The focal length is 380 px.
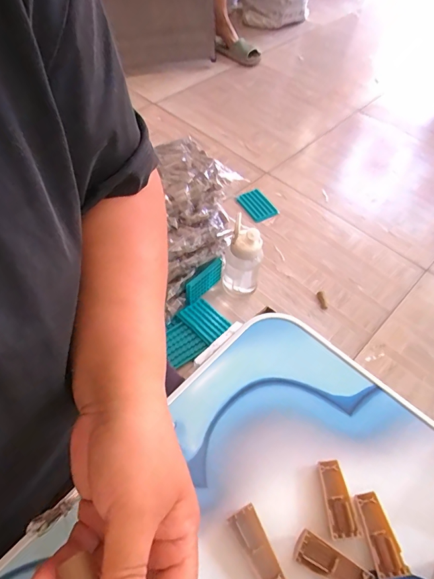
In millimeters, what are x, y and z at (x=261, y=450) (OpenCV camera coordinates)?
(35, 125, 290)

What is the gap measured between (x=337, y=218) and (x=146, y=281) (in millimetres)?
1035

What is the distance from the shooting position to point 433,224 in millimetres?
1141

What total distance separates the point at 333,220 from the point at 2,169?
43.93 inches

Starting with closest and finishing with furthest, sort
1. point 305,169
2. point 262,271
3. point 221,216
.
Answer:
point 221,216 → point 262,271 → point 305,169

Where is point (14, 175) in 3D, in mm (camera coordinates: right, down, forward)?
(-99, -56, 183)

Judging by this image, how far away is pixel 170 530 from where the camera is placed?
19.9 centimetres

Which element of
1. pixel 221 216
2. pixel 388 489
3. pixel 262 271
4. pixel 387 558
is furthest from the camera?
pixel 262 271

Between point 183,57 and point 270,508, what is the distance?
1.947 meters

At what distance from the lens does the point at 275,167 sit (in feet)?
4.416

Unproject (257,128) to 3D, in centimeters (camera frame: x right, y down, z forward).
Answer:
(15.8, -62.2, 145.6)

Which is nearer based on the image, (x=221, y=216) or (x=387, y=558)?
(x=387, y=558)

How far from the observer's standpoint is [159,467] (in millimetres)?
198

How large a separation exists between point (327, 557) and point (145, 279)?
8.76 inches

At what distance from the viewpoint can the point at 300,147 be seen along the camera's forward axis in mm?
1512

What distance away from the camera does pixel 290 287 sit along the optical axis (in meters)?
1.016

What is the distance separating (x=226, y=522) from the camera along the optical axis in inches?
10.16

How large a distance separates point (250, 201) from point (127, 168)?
0.954 metres

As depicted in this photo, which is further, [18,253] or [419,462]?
[419,462]

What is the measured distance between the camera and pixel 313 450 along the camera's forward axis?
28.7 centimetres

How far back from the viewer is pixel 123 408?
0.208 metres

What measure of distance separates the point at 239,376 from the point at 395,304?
0.792 metres
